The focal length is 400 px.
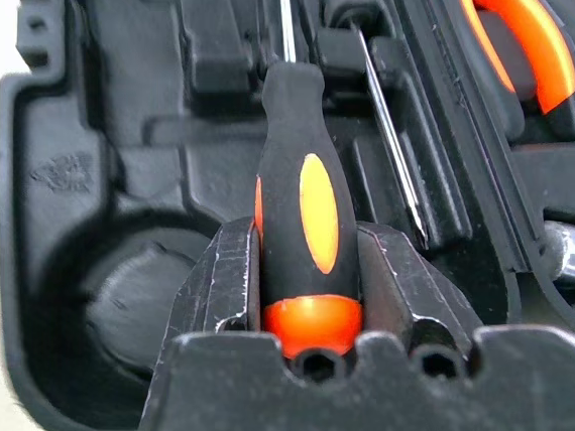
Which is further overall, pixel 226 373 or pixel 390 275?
pixel 390 275

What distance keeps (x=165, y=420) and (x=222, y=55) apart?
0.12m

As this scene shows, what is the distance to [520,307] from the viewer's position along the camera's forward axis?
0.12 m

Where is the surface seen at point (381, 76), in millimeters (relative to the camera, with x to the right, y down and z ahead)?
(35, -52, 151)

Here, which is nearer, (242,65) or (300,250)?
(300,250)

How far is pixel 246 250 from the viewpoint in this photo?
82 mm

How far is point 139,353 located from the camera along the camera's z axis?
10.1cm

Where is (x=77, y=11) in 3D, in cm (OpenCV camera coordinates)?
(-7.0, -6.8, 13.2)

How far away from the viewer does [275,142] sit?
0.342 feet

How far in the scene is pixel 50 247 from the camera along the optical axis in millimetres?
102

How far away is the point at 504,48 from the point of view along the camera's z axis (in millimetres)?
173

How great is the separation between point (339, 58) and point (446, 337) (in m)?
0.11

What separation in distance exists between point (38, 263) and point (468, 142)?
136mm

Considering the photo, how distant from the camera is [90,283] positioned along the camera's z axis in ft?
0.35

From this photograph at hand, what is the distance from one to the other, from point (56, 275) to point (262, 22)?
11.3 centimetres

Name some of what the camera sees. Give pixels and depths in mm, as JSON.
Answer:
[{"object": "screwdriver", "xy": [299, 233], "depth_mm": 83}]

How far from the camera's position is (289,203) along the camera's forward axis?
0.09 metres

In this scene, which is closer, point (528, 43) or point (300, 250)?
point (300, 250)
